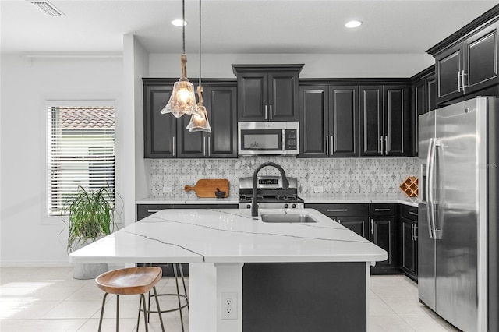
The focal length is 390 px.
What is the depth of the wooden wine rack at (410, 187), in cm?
474.2
